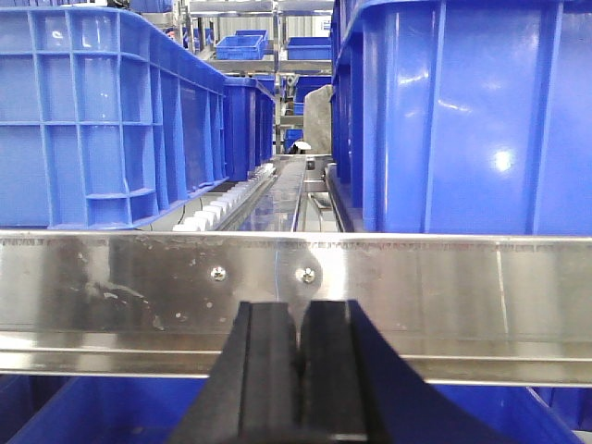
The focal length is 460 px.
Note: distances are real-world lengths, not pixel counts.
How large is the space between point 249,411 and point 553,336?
275mm

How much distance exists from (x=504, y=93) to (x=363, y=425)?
257 millimetres

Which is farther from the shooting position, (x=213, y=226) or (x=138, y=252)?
(x=213, y=226)

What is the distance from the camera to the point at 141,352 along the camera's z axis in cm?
31.0

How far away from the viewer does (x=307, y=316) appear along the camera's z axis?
10.8 centimetres

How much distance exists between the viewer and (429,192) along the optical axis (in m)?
0.29

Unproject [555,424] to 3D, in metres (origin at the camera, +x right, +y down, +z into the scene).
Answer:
(0.396, 0.332, 0.707)

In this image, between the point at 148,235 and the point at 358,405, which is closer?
the point at 358,405

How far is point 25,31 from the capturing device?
0.33m

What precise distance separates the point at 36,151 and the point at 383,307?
27.5cm

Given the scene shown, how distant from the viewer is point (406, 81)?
0.933ft

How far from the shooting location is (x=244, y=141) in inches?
30.15

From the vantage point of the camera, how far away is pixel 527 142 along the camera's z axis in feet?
0.93

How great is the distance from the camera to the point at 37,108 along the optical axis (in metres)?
0.34

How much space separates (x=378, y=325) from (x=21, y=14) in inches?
12.85

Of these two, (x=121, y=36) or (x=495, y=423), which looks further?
(x=495, y=423)

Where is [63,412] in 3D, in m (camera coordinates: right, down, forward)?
(-0.392, 0.345, 0.780)
